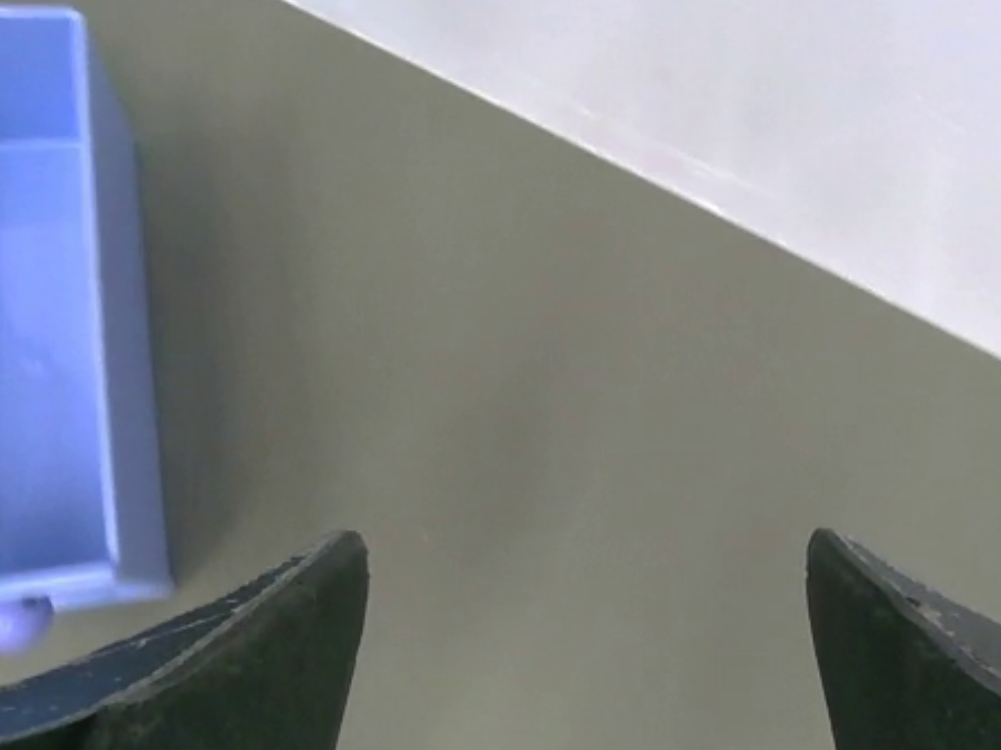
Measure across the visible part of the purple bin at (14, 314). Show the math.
Real size ≈ 18.1 cm
Edge pixels: (32, 7), (32, 634)
Apparent size = 634 - 7 = 627 px
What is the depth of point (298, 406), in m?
0.31
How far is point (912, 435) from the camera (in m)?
0.36
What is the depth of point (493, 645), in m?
0.31
